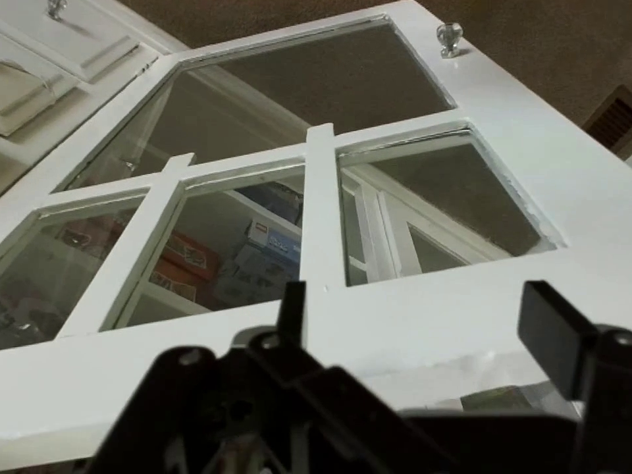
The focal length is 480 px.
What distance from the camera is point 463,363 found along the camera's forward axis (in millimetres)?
188

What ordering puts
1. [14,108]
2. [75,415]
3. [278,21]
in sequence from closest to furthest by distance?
1. [75,415]
2. [14,108]
3. [278,21]

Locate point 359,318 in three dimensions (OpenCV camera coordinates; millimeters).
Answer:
(20, 37, 220)

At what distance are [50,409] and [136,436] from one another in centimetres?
15.4

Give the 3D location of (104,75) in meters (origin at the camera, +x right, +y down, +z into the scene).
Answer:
(-0.329, -0.252, 0.761)

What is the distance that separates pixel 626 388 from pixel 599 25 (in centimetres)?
120.3

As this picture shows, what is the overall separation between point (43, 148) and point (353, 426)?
577 mm

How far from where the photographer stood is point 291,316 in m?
0.136

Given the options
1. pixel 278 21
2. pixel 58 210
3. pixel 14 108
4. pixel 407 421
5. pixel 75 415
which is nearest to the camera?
pixel 407 421

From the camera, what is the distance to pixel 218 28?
1.043 metres

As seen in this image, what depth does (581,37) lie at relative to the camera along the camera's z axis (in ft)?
3.457

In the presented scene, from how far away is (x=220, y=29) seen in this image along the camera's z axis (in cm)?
104.3

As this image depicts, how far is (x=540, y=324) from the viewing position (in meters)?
0.148

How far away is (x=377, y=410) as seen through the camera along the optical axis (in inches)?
3.46

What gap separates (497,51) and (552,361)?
1.088m

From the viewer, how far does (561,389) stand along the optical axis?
13.4cm

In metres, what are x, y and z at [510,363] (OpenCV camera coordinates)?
(0.076, 0.049, 0.186)

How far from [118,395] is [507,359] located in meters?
0.162

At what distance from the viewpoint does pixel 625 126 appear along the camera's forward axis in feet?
3.839

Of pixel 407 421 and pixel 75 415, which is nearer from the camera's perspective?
pixel 407 421

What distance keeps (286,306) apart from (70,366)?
0.147 metres

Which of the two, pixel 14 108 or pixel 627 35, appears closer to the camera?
pixel 14 108

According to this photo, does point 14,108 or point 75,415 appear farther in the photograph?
point 14,108
